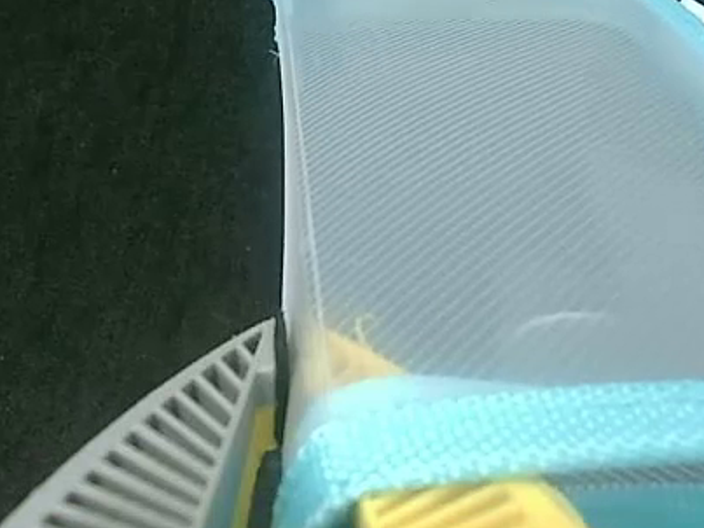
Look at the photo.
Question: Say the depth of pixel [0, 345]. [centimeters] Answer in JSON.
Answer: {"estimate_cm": 24.7}

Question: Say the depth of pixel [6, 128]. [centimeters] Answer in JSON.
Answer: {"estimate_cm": 26.2}

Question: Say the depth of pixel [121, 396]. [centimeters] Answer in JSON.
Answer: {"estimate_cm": 24.3}

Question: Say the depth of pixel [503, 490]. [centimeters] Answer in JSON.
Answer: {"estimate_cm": 9.3}

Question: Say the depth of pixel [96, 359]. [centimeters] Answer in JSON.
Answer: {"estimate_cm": 24.6}

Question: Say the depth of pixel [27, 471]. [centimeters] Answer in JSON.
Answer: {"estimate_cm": 23.8}

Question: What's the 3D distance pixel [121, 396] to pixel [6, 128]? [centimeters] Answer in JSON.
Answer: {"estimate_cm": 9.7}

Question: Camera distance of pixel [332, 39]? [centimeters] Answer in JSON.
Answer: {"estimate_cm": 23.5}

